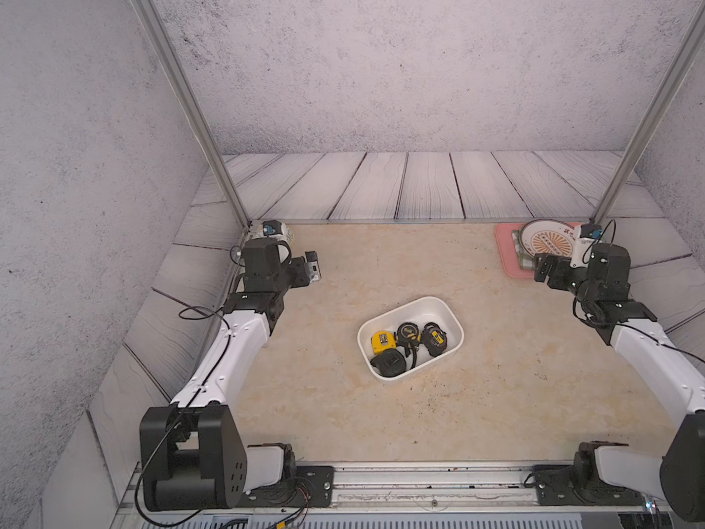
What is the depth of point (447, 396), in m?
0.870
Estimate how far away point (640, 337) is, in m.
0.547
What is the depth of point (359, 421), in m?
0.840
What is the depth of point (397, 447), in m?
0.798
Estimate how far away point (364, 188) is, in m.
1.184
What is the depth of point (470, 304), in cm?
104.0
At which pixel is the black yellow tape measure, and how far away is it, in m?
(434, 340), 0.918 m
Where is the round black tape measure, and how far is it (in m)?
(408, 335), 0.930 m
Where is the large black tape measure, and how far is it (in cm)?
(391, 362), 87.9 cm
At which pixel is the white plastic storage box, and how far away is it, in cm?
(430, 309), 96.8 cm
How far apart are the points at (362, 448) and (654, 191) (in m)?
0.981
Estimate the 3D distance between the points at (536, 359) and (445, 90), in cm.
71.4
